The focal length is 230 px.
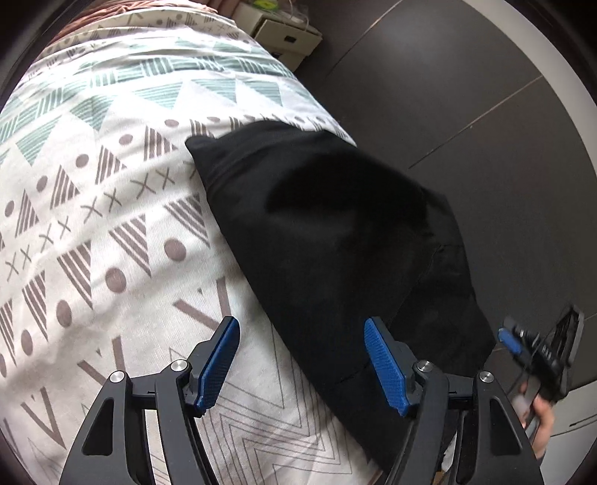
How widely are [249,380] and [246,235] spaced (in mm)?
92

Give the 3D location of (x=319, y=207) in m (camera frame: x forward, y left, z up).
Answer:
(0.151, -0.013, 0.034)

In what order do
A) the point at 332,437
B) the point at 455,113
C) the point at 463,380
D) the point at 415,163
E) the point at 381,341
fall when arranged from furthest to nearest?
the point at 415,163, the point at 455,113, the point at 332,437, the point at 381,341, the point at 463,380

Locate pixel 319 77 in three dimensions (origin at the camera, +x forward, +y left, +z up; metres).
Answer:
(1.006, -0.111, 1.043)

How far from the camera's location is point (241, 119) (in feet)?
0.682

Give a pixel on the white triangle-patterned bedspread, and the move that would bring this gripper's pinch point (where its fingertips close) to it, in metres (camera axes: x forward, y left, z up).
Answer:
(112, 224), offset (-0.018, 0.125, 0.057)

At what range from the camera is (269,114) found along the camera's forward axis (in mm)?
239

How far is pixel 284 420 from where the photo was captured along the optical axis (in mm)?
131

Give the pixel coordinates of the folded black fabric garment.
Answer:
(336, 231)

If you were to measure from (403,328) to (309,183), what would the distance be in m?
0.131

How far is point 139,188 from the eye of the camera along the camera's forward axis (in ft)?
0.425

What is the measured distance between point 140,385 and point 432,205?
1.115ft

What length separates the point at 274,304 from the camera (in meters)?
0.135

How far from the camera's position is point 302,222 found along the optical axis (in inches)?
5.55

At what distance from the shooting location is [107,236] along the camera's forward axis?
0.109 metres

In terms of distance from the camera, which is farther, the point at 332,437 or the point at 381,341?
the point at 332,437

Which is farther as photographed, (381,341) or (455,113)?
(455,113)

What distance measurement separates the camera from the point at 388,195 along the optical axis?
190mm

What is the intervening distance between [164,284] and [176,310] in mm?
18
